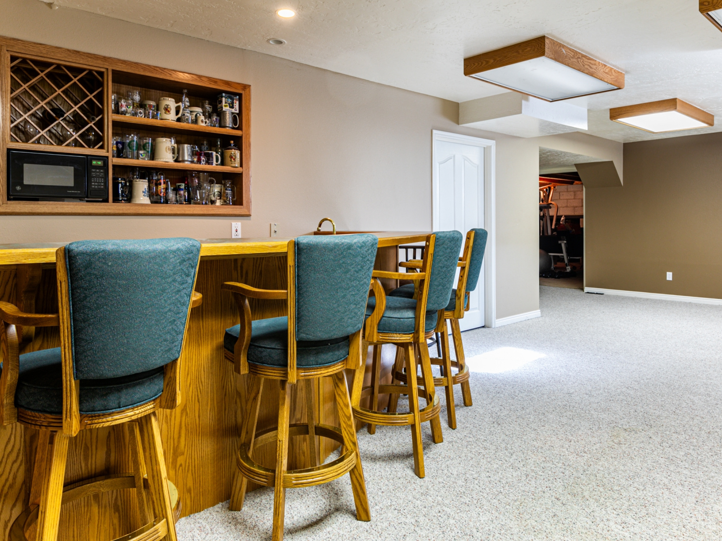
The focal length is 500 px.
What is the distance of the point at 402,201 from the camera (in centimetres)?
447

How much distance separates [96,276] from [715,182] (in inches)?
312

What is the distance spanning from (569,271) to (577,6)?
8.59m

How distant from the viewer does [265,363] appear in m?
1.66

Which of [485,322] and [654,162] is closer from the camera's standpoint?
[485,322]

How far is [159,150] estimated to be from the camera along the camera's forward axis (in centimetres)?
307

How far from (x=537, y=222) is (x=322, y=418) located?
4549 millimetres

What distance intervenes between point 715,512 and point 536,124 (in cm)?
375

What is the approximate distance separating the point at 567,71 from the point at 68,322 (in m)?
3.42

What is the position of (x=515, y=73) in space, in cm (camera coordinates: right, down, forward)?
(108, -137, 345)

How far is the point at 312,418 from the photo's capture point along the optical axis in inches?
79.0

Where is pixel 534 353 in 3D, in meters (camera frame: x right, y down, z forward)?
(1.50, 0.72, 4.27)

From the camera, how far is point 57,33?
2.69m

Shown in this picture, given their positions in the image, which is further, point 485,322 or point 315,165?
point 485,322

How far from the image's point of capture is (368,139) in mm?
4176

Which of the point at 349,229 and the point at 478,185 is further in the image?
the point at 478,185

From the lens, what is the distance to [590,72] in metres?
3.49

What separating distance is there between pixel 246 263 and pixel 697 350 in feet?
13.9

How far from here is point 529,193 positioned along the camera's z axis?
5805 millimetres

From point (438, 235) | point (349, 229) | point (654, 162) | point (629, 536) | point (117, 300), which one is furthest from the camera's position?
point (654, 162)

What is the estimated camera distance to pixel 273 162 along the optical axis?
3.57m

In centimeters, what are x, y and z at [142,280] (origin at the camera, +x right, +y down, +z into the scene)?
(-50, 2, 117)

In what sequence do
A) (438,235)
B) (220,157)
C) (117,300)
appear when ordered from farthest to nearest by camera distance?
(220,157)
(438,235)
(117,300)
